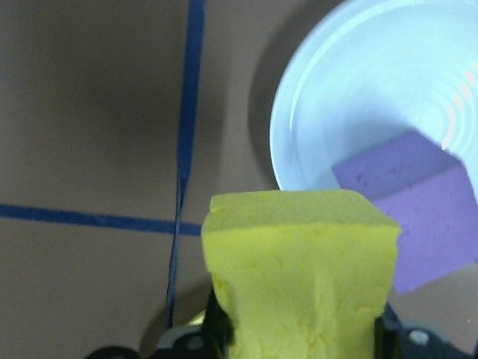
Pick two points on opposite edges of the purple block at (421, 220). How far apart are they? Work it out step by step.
True span ~ 8.3 cm
Opposite edges: (386, 142), (446, 273)
Span in pixels = sqrt((446 - 386)**2 + (273 - 142)**2) = 144 px
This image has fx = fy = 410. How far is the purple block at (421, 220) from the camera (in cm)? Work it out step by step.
Depth = focal length * true span / span in pixels = 410 * 8.3 / 144 = 23.6 cm
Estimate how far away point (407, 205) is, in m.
0.215
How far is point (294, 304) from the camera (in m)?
0.126
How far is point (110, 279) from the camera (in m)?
0.295
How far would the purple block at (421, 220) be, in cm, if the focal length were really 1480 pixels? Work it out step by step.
Depth = focal length * true span / span in pixels = 1480 * 8.3 / 144 = 85.3 cm
